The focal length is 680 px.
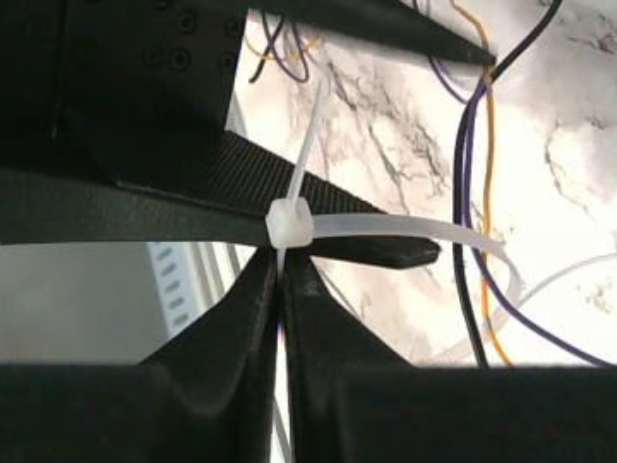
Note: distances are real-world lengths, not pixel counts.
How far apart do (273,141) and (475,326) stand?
14.9 centimetres

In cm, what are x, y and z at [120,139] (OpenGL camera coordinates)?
(-4.4, 2.1, -15.4)

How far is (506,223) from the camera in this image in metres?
0.26

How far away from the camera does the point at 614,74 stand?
23.0 cm

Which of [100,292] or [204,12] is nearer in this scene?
[204,12]

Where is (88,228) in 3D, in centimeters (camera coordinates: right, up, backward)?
(-4.5, 0.1, -13.7)

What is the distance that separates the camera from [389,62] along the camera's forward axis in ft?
0.98

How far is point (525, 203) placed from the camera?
0.26 metres

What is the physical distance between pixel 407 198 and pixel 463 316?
0.184 feet

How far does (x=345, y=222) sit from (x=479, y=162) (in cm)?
14.8

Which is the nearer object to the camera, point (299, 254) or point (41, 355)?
point (299, 254)

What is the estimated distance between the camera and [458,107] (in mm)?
274

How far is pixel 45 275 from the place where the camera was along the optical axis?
0.58 meters

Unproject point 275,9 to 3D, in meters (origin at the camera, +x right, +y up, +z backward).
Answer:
(-0.006, 0.039, -0.114)

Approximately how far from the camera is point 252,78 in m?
0.37

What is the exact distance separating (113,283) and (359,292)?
237 millimetres

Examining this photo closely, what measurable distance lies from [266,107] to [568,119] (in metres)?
0.17

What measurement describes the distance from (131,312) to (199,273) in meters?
0.09

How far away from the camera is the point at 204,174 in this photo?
149mm

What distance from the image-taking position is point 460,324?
28.1 centimetres

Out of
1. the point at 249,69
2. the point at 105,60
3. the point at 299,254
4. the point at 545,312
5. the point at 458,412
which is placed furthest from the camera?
the point at 249,69

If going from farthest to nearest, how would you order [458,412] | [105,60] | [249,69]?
[249,69]
[105,60]
[458,412]

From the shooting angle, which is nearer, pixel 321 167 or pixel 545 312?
pixel 545 312
